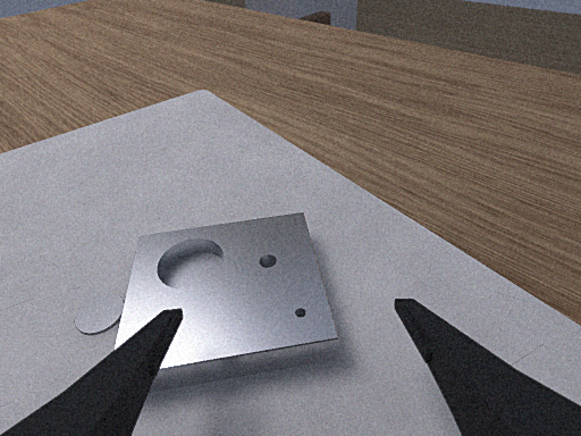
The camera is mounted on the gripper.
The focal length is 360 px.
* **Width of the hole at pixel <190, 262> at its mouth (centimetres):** 3
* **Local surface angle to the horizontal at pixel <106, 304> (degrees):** 0
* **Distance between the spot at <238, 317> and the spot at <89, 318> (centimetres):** 8
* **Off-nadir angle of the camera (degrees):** 48
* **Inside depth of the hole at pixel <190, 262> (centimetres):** 1
